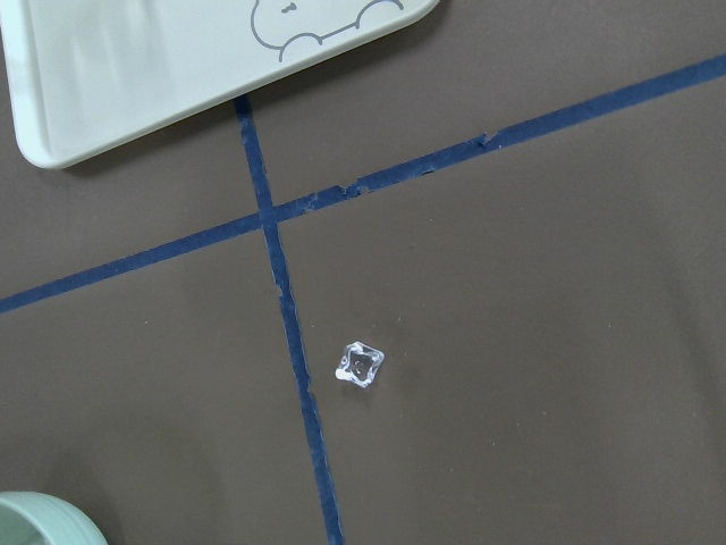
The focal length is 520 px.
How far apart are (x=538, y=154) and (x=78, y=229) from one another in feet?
0.982

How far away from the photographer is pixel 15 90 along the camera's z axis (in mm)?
371

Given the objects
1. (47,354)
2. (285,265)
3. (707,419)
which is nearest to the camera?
(707,419)

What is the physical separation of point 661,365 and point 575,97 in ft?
0.451

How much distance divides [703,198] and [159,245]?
0.305 m

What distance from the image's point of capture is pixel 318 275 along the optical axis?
0.302 metres

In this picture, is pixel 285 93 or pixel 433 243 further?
pixel 285 93

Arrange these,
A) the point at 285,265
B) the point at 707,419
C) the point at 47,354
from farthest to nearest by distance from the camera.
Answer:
the point at 47,354 → the point at 285,265 → the point at 707,419

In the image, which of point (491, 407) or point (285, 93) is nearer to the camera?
point (491, 407)

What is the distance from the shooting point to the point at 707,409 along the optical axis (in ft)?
0.787

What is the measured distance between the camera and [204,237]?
32.7 cm

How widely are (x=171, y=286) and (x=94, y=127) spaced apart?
12.5cm

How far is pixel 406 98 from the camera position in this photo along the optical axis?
11.49 inches

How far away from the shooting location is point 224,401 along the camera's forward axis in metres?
0.316

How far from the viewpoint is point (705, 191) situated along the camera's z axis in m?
0.245

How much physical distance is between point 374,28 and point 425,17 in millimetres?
29

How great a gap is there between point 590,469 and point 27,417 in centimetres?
35.9

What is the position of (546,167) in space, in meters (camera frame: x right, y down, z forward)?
(0.093, -0.053, 0.267)

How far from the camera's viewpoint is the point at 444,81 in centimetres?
28.6

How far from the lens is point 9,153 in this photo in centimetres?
38.2

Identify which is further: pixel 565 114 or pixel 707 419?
pixel 565 114

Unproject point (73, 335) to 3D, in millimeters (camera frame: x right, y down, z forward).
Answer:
(-197, 44, 354)

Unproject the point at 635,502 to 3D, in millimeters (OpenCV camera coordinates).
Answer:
(128, 109, 246)
